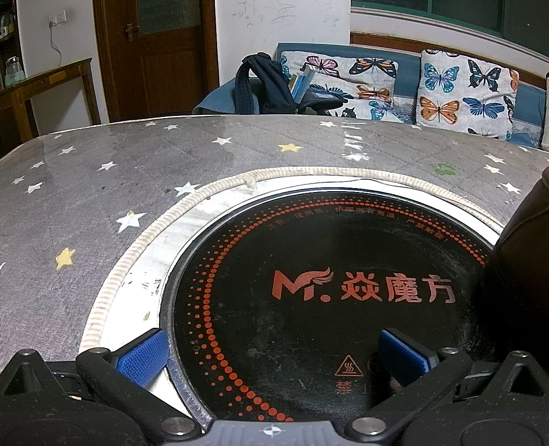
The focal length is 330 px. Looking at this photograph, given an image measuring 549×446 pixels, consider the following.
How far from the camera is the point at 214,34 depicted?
1.681 metres

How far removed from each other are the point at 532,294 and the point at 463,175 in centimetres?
20.9

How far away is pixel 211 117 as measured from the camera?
18.11 inches

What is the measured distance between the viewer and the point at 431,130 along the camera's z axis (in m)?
0.422

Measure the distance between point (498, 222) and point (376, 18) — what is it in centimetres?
231.3

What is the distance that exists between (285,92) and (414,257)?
3.252ft

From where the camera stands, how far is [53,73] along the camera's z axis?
1472 millimetres

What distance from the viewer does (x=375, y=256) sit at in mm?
205

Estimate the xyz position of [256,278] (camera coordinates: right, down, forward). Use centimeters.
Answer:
(-1.0, 3.3, 18.9)

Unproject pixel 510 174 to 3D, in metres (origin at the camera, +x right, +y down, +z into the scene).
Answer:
(0.283, -0.066, 0.316)

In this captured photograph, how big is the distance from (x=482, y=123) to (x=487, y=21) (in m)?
1.404

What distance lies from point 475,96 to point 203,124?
1.588 m

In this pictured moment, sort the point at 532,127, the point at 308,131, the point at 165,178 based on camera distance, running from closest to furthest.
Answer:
the point at 165,178
the point at 308,131
the point at 532,127

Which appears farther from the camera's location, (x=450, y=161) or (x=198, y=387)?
(x=450, y=161)

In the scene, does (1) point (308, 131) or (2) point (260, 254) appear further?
(1) point (308, 131)

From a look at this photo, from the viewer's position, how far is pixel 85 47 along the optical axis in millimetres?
1741

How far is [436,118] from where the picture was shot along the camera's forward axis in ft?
4.729

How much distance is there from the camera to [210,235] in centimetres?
22.3

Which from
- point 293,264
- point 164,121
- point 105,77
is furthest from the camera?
point 105,77

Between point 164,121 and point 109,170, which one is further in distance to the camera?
point 164,121

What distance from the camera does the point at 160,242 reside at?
0.215m

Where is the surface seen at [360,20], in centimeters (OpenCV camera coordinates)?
(60.0, -144.9, 194.3)

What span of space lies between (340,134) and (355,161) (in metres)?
0.080
